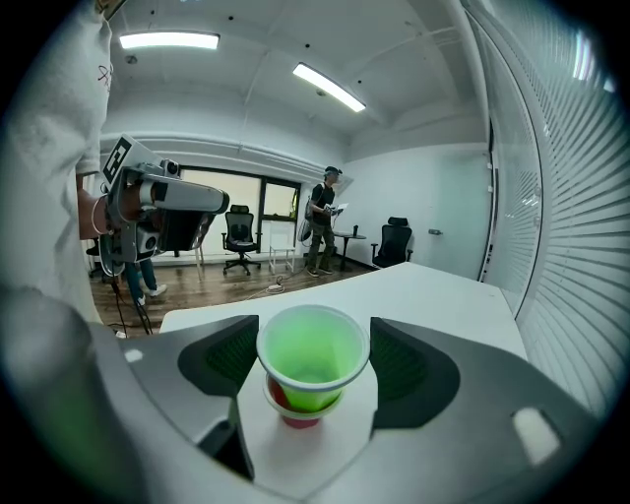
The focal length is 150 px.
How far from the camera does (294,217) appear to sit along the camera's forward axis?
3.803 meters

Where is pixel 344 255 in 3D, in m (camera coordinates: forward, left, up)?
(3.170, -0.614, -0.155)

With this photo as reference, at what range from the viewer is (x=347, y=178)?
3500 millimetres

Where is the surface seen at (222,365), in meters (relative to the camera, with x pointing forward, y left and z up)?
(0.070, 0.057, -0.073)

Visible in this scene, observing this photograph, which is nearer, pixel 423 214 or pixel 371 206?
pixel 423 214

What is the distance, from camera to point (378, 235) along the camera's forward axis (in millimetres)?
3084

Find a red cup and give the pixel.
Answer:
(297, 410)

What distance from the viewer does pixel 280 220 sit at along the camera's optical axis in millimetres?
3632

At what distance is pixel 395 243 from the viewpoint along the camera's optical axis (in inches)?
99.47

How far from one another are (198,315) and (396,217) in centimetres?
318.0

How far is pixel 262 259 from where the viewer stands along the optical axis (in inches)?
132.42

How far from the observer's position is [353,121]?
9.728 ft

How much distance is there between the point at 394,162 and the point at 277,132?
8.308ft

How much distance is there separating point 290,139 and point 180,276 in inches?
135.14

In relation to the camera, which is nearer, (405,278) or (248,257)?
(405,278)

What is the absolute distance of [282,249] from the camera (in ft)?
8.601

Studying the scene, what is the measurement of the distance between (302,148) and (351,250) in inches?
107.23
